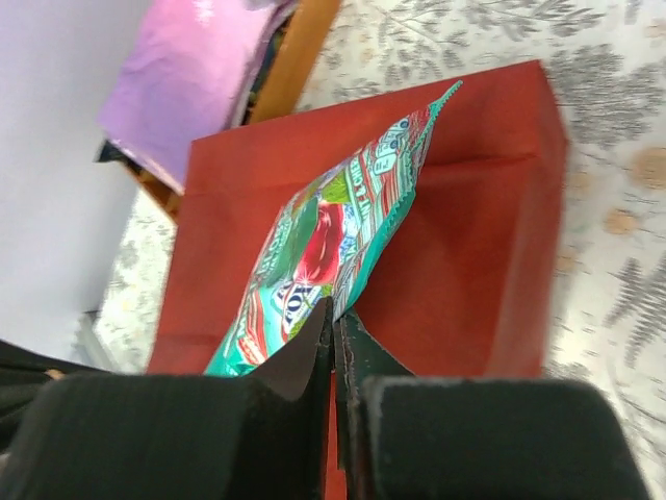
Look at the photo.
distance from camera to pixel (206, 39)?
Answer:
approx. 43.0 cm
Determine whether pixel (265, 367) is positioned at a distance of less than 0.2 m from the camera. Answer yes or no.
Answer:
yes
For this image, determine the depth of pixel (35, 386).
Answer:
approx. 22.8 cm
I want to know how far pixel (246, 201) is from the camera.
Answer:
approx. 32.1 cm
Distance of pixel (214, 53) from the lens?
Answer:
approx. 42.7 cm
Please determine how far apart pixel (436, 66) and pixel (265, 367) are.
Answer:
approx. 34.6 cm
